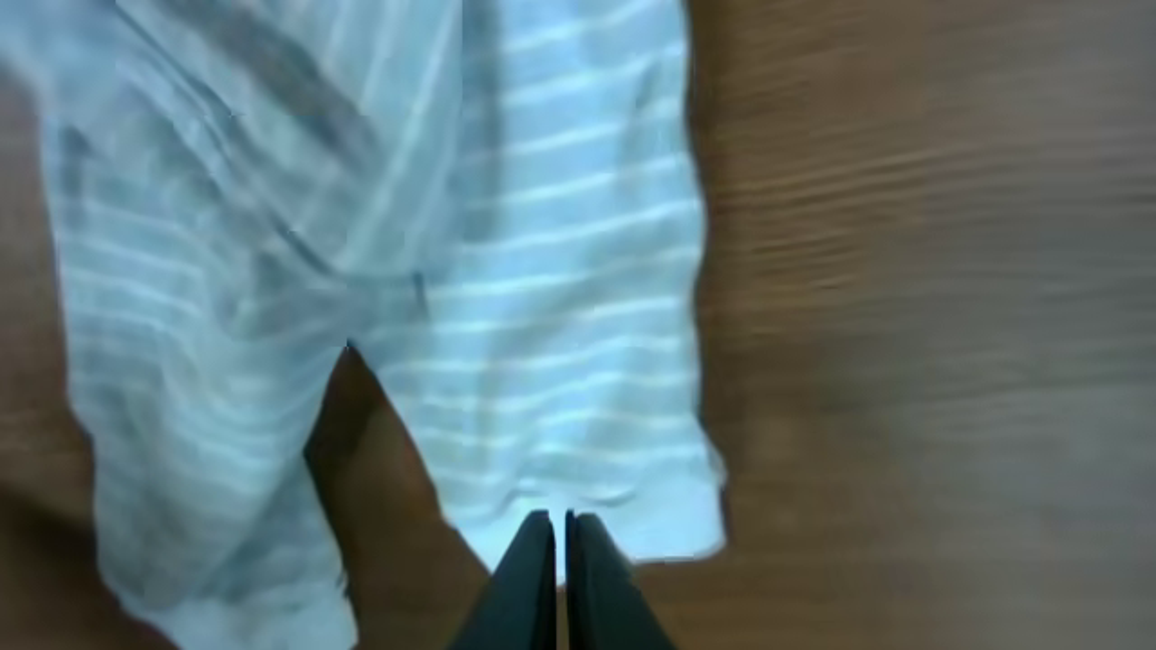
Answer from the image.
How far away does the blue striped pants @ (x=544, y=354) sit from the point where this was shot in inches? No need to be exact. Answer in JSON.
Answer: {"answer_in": 6}
